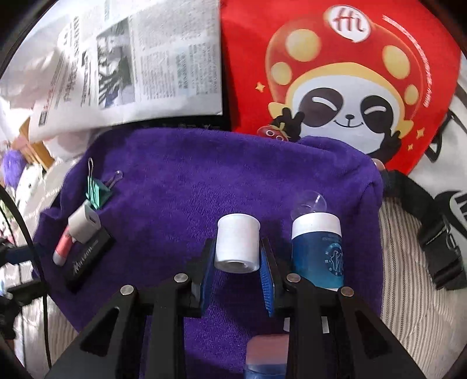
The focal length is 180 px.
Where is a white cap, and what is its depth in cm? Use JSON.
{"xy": [238, 246], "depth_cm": 10.2}
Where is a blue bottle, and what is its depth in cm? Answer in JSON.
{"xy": [316, 250], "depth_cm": 9.3}
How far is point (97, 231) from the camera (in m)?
0.134
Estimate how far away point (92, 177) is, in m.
0.179
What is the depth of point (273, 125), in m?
0.157
